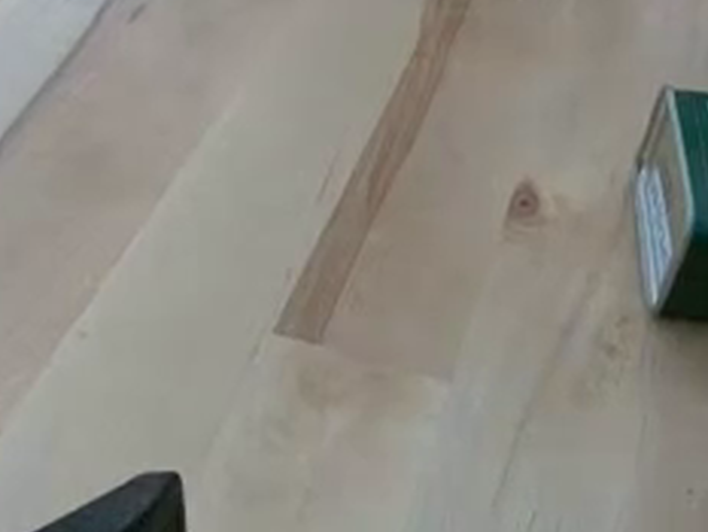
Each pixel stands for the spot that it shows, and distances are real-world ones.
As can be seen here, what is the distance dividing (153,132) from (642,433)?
157mm

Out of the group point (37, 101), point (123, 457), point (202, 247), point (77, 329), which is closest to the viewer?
point (123, 457)

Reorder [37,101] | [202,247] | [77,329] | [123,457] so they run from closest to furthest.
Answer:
[123,457]
[77,329]
[202,247]
[37,101]

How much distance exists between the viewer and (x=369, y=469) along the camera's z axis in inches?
8.15

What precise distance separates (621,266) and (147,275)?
0.121 meters

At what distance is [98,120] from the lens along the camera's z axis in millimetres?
286

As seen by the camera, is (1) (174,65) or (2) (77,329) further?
(1) (174,65)

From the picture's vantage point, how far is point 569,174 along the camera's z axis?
280 millimetres

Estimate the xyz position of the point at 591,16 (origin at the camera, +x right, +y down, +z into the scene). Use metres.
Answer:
(0.081, -0.085, 0.340)

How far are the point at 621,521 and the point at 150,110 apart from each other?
175 millimetres

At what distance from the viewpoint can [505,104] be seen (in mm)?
301

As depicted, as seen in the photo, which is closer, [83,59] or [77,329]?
[77,329]

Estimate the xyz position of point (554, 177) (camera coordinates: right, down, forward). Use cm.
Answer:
(5.7, -2.5, 27.9)

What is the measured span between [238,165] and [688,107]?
0.120 m

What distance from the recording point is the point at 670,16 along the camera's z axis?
13.51 inches

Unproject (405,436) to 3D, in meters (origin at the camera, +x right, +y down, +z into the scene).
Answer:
(0.011, 0.037, 0.214)

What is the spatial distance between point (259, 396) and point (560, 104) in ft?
0.465

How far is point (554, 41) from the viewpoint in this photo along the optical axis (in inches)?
12.92

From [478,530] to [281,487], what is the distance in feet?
0.137

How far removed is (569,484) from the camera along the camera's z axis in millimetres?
207

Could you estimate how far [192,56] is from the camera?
31.0 centimetres

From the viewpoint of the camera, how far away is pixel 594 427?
217mm

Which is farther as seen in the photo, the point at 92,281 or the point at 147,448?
the point at 92,281
